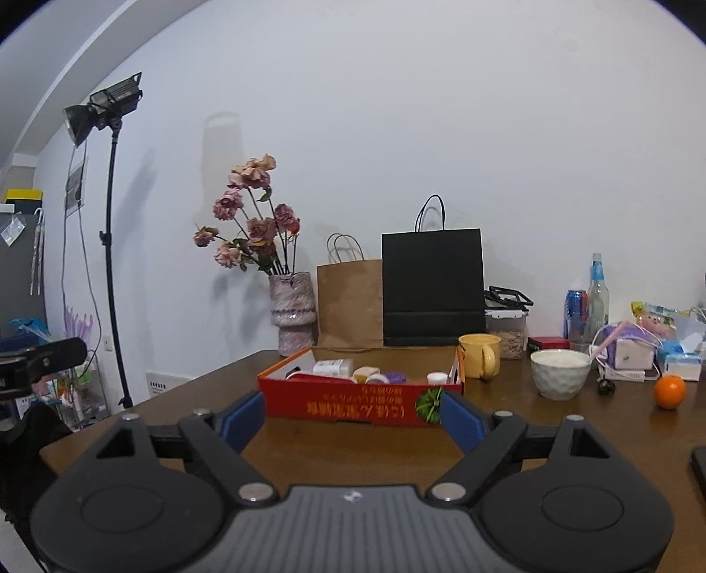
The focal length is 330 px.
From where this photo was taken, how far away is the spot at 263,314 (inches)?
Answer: 43 inches
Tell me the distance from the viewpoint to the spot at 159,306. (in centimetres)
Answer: 126 centimetres
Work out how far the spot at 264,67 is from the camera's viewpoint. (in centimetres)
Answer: 95 centimetres
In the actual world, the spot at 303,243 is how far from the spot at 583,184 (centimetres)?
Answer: 87 centimetres
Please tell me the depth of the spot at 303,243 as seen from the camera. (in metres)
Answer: 1.00 metres
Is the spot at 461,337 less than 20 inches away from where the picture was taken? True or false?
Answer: false
